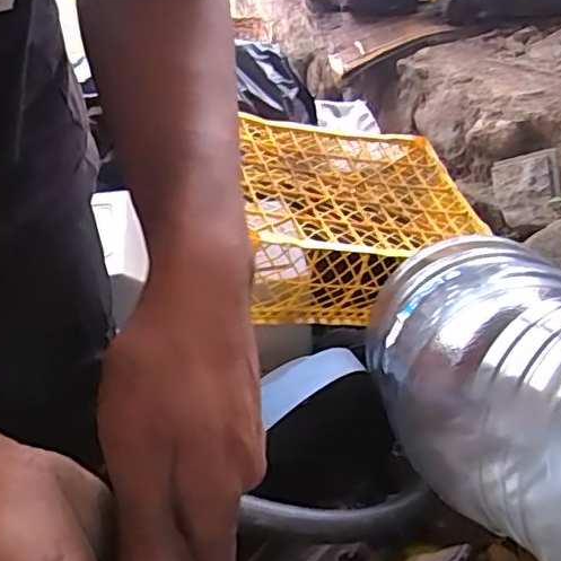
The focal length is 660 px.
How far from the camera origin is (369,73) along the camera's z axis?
4.751 ft

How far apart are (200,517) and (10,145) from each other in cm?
23.6

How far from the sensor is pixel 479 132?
1051 millimetres

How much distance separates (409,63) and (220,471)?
1195mm

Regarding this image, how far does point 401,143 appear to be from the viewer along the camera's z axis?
1.08m

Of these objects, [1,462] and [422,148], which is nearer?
[1,462]

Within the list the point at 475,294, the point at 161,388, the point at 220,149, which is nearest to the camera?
the point at 161,388

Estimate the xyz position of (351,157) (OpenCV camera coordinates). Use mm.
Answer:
(114, -194, 1008)

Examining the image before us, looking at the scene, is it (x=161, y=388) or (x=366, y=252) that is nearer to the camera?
(x=161, y=388)

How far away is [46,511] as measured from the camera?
0.26 m

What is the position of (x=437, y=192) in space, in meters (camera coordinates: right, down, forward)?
(0.249, -0.140, 1.003)

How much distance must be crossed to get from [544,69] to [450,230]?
474mm

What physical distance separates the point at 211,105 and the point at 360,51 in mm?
1178

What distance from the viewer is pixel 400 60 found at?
4.409 feet

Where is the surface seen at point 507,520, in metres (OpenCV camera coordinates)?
(0.193, 0.201, 0.552)

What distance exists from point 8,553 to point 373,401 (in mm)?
675

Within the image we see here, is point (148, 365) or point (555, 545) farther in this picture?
point (555, 545)

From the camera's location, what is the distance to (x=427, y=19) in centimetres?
141.3

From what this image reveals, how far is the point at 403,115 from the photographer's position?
134.7 centimetres

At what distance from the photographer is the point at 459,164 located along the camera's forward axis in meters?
1.14

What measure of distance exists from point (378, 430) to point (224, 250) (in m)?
0.63

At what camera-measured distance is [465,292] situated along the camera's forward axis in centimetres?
63.7

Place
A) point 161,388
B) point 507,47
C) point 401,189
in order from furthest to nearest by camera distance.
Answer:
1. point 507,47
2. point 401,189
3. point 161,388
